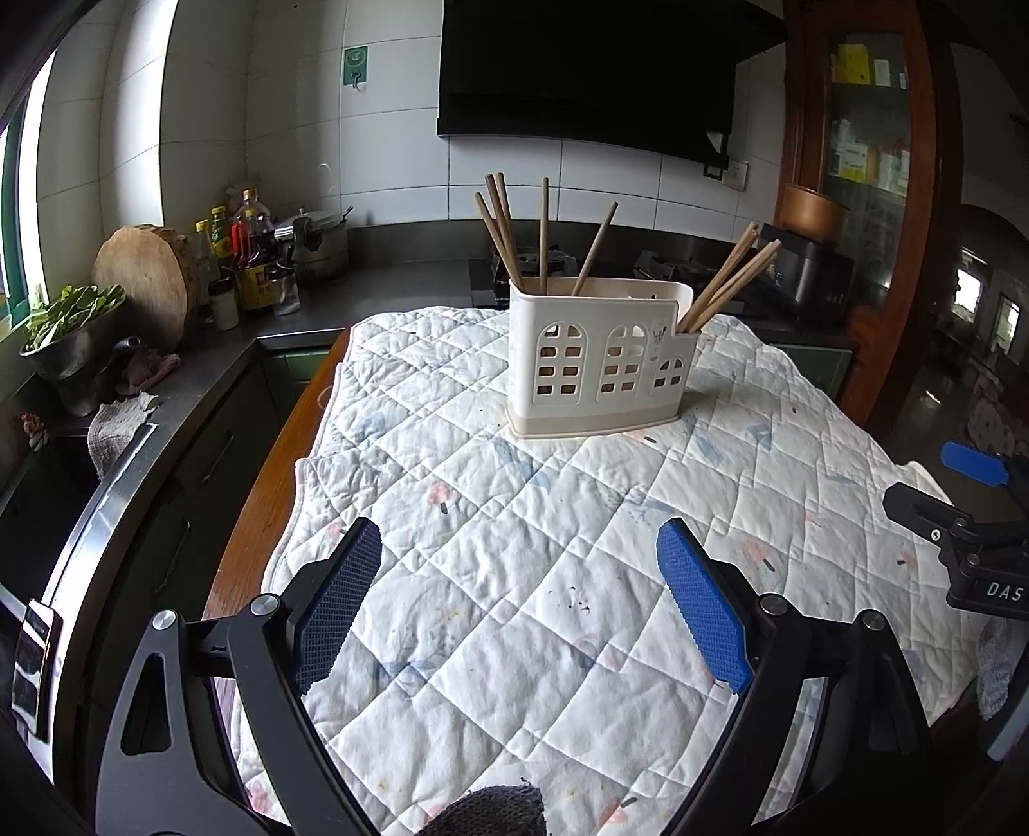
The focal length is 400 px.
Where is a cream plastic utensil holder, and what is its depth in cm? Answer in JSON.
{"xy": [598, 361], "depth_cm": 35.5}
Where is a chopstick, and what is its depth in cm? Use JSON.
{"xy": [748, 236], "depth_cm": 26.4}
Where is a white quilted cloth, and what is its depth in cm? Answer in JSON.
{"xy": [519, 640], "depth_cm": 22.3}
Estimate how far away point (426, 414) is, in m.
0.423
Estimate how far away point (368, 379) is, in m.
0.476
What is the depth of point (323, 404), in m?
0.443
